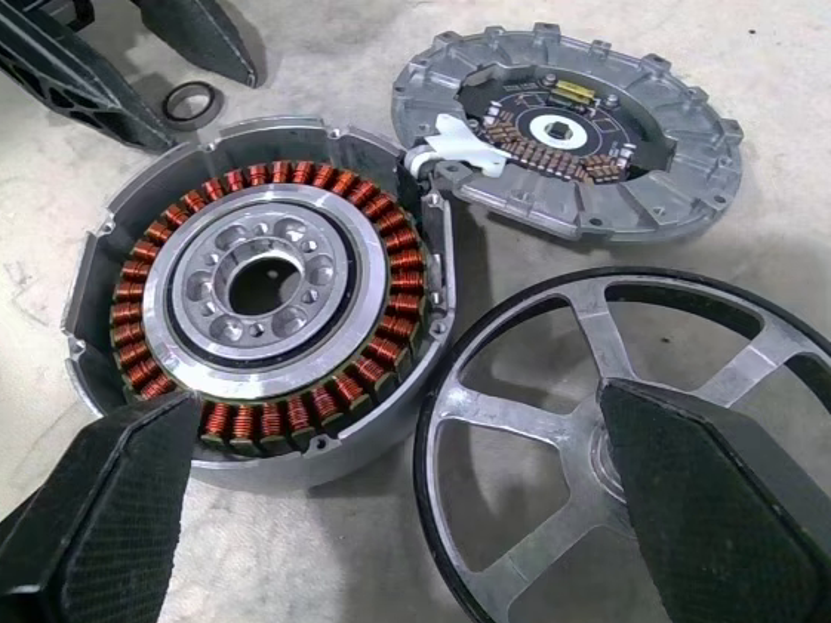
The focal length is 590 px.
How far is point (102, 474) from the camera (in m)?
0.07
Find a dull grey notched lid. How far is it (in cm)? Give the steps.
Location: (618, 154)
Edges: (396, 82), (738, 184)
Apparent span = sqrt((738 - 396)^2 + (184 - 82)^2) = 357 px
True span ≈ 8.9 cm
Depth = focal length * true span / apparent span = 590 * 8.9 / 357 = 14.7 cm
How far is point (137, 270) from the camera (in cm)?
13.8
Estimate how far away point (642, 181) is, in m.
0.14
